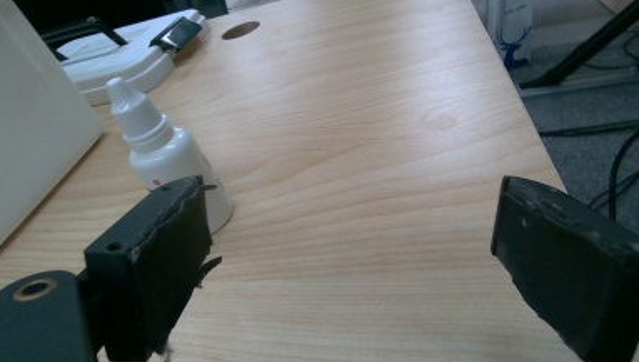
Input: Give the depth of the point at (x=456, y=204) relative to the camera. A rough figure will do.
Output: Its depth is about 16 centimeters.
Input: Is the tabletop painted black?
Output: No, it's light wood-look.
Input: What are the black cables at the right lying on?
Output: The black cables are lying on the grey carpeted floor.
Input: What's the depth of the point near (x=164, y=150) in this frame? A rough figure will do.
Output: I'd say 16 centimeters.
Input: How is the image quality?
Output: Somewhat soft and grainy.
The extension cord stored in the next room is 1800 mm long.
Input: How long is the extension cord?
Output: 1800 mm
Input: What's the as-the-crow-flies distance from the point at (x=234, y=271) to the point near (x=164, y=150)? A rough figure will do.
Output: That's roughly 6 centimeters.
